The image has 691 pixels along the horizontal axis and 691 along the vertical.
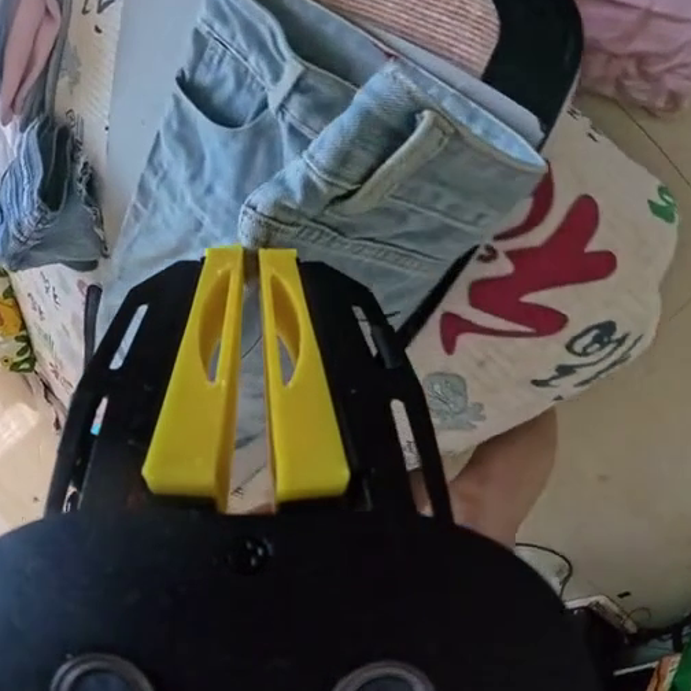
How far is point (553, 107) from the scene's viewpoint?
199mm

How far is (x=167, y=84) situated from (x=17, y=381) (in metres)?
1.998

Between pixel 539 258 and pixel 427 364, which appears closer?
pixel 539 258

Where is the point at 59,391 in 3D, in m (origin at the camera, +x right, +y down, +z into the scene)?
(-1.137, 0.246, 1.301)

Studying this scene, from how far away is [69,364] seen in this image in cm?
101.6

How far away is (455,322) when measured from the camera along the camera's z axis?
313 millimetres

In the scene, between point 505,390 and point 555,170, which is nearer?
point 555,170

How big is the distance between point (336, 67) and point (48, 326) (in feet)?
3.842

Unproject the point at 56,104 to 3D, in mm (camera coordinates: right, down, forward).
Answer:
(-419, -346, 383)

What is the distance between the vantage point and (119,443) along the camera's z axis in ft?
0.204

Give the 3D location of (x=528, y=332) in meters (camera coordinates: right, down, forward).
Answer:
(0.140, -0.005, 0.286)

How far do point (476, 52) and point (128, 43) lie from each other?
34.6cm

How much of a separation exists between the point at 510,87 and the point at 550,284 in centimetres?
13.2

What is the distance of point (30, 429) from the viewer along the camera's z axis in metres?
1.533

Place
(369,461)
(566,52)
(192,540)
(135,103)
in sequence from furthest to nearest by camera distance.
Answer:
(135,103), (566,52), (369,461), (192,540)

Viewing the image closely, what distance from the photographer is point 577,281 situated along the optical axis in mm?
249

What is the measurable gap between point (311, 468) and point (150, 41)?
0.407 meters

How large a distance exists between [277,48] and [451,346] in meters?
0.265

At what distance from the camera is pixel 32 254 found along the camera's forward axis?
484mm

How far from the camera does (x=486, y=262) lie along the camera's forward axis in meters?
0.269

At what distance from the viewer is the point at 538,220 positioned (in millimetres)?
239

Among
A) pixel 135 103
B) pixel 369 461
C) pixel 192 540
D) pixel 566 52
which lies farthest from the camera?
pixel 135 103

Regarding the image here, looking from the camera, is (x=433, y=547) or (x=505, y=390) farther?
(x=505, y=390)
